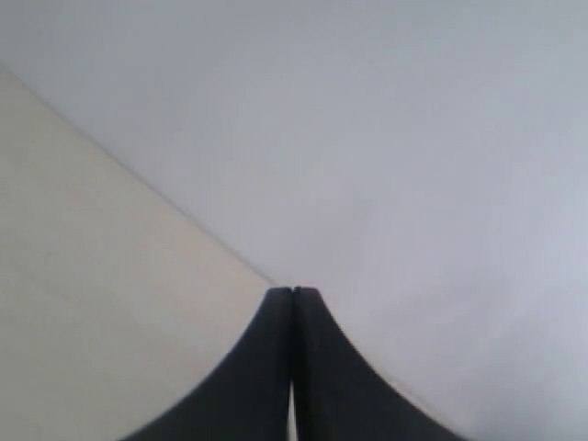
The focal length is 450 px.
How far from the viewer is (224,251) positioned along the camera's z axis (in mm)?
730

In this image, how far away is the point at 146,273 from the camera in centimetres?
53.4

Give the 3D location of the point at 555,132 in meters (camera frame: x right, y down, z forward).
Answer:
(0.400, -0.103, 0.695)

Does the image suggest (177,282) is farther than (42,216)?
Yes

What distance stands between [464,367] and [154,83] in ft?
2.683

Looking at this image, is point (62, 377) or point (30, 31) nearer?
point (62, 377)

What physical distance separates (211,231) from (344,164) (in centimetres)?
24.1

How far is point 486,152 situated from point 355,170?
8.04 inches

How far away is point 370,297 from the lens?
84.1cm

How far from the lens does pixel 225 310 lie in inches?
24.13

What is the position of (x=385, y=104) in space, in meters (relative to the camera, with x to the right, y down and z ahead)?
(0.134, -0.138, 0.654)

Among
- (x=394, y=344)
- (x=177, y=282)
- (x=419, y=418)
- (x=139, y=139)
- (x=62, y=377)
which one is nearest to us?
(x=419, y=418)

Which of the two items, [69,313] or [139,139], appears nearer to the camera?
[69,313]

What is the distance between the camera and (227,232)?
2.457 feet

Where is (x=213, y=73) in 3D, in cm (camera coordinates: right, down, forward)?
(-10.8, -17.4, 62.1)

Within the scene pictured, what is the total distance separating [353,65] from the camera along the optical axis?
0.624 metres

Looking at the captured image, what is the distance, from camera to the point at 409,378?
0.955 m

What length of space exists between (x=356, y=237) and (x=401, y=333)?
0.254m

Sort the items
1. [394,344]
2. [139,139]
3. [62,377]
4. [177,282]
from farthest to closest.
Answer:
[394,344], [139,139], [177,282], [62,377]

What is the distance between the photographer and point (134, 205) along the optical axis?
0.619m

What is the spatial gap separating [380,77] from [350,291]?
15.47 inches

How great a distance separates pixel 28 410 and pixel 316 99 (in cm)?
48.8

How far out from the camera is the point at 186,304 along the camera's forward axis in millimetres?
553
